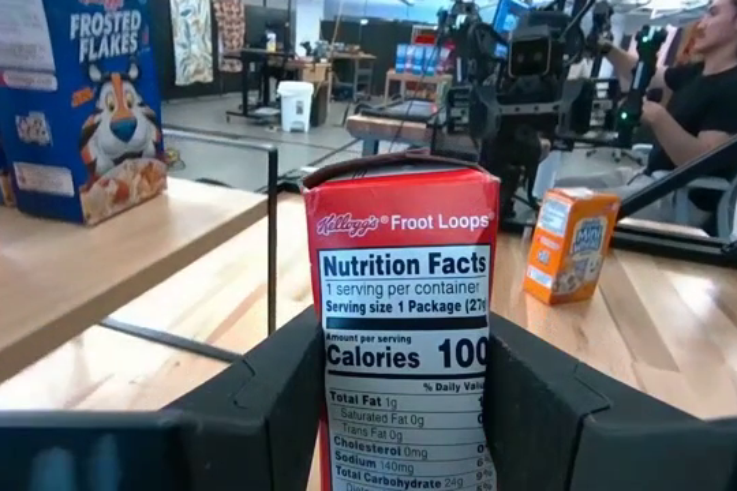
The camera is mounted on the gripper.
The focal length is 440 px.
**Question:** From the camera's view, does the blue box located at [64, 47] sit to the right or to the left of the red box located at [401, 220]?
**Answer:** Left

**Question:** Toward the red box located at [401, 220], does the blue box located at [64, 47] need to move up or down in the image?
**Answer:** Down

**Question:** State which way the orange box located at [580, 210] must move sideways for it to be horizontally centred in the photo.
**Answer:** Left

